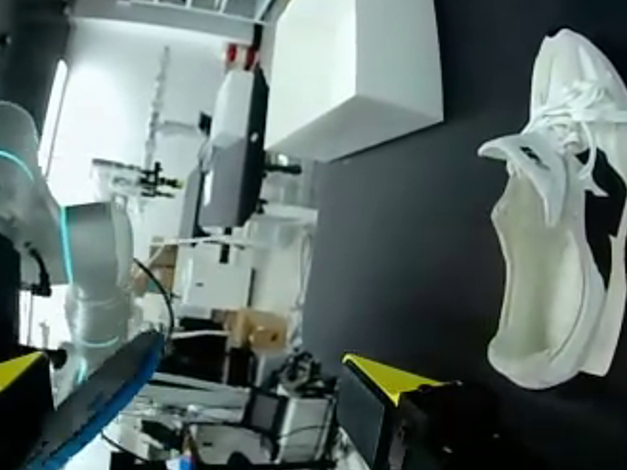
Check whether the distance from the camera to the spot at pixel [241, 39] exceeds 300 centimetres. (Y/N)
Y
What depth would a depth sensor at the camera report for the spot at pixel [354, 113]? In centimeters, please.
52.1 centimetres
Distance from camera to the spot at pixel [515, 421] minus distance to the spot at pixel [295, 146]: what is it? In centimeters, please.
-38.6 centimetres
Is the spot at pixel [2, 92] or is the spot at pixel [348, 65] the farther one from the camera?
the spot at pixel [2, 92]
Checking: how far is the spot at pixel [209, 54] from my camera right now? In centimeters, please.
458.7 centimetres
